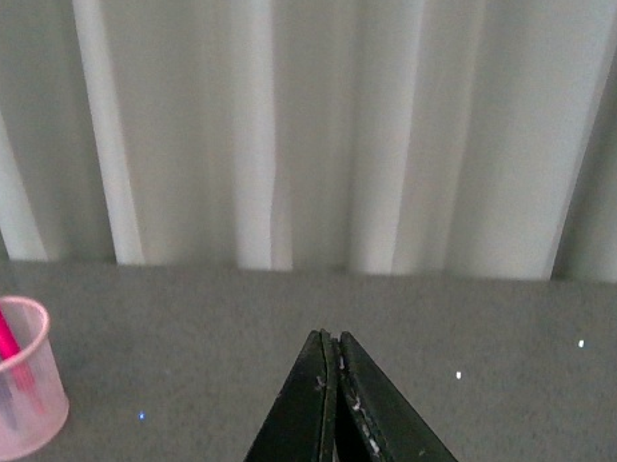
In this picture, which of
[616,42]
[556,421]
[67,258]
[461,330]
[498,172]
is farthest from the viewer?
[67,258]

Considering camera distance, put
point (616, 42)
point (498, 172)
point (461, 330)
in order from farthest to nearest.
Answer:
point (498, 172) > point (461, 330) > point (616, 42)

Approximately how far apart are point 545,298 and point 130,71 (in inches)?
20.43

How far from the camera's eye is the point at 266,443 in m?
0.07

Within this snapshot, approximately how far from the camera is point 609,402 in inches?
18.96

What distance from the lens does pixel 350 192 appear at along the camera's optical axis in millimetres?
652

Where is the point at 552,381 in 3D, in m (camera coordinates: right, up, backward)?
(0.224, -0.139, -0.503)

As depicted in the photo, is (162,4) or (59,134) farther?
(59,134)

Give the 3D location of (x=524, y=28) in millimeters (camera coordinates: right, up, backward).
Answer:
(210, 198, -529)

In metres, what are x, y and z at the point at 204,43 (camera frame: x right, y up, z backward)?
(-0.113, 0.204, -0.569)

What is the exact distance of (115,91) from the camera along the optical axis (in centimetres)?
53.1

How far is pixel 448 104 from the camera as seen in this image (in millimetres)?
577

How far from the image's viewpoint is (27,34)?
0.54 meters

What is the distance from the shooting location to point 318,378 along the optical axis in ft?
0.27

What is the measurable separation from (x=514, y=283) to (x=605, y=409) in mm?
192

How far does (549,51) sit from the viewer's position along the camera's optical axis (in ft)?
1.73

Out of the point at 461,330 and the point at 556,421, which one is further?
the point at 461,330

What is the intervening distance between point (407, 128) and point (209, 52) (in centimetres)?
23.0

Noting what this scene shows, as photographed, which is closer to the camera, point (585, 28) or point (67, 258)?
point (585, 28)

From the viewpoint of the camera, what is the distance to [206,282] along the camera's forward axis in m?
0.63

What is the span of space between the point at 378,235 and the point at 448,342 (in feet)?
0.50

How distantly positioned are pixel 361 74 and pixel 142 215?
0.976ft

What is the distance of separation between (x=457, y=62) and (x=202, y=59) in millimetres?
271
